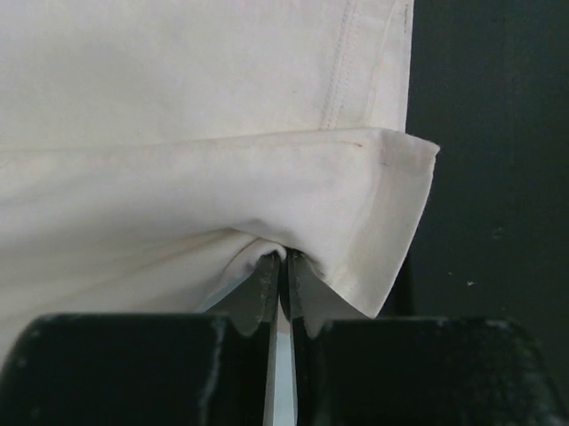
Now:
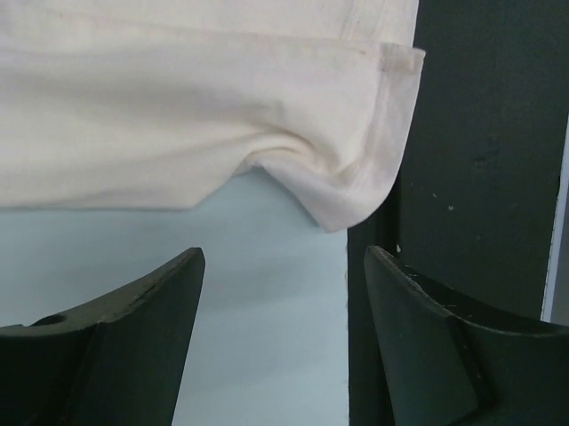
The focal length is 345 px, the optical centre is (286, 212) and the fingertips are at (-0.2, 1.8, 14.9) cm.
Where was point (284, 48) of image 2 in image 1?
[255, 152]
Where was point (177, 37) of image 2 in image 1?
[106, 161]
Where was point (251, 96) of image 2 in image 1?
[217, 218]
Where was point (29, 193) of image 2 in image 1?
out of view
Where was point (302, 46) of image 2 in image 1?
[278, 147]
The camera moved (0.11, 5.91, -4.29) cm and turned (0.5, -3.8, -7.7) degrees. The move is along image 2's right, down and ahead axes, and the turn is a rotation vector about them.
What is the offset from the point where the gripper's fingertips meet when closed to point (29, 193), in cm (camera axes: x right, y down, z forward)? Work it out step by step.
Match in image 1: out of view, so can't triangulate
Depth ≈ 17.7 cm
Right of the camera = (x − centre x) × depth ÷ focal length = (29 − 286) × 17.7 ÷ 345 = -13.2 cm
Down from the camera = (y − centre y) × depth ÷ focal length = (193 − 212) × 17.7 ÷ 345 = -1.0 cm
Offset = (right, down, depth) − fingertips = (-13.2, -1.0, 17.7) − (-0.2, 1.8, 14.9) = (-13.0, -2.8, 2.8) cm
Is that point where the fingertips would close? no
